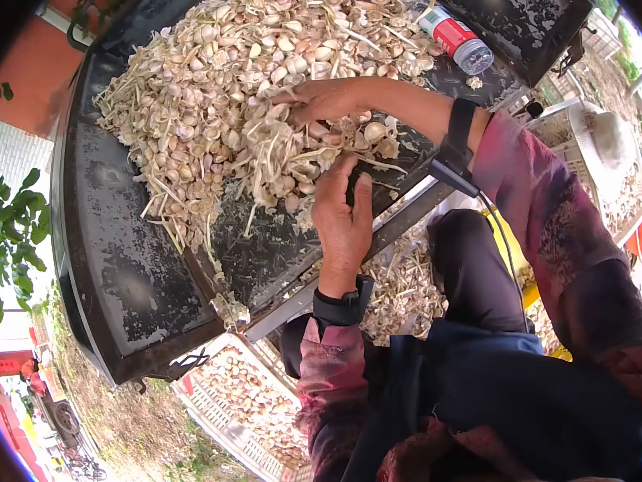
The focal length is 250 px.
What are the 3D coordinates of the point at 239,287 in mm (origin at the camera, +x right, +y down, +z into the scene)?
(-132, 74, 379)

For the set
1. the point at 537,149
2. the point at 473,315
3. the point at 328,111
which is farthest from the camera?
the point at 473,315

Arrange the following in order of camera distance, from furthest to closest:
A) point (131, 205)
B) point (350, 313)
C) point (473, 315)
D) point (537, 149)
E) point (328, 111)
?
point (473, 315)
point (131, 205)
point (350, 313)
point (328, 111)
point (537, 149)

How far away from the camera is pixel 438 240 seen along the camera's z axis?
386 millimetres

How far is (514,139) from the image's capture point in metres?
0.153

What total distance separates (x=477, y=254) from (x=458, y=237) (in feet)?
0.133

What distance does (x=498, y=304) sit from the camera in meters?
0.321

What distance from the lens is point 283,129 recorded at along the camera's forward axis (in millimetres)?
287

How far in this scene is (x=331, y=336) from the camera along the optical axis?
28.1 centimetres

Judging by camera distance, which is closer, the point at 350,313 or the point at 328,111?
the point at 328,111

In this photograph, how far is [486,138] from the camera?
172 mm

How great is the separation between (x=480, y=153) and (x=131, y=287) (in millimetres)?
421

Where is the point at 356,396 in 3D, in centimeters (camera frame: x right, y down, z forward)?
(4.6, 20.8, 28.0)

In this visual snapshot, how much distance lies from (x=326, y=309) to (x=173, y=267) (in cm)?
25.2

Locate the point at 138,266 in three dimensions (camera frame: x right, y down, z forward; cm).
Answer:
(-25.7, 3.4, 27.4)

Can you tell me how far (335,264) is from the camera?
0.281 metres

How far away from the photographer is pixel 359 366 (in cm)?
30.3

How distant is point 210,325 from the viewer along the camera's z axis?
33.7cm

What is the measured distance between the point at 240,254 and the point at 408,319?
22.44 inches

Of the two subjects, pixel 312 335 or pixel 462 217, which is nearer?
pixel 312 335

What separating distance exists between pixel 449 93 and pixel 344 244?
0.287m

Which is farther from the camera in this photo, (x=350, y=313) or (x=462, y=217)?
(x=462, y=217)

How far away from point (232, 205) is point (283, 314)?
19.6 centimetres
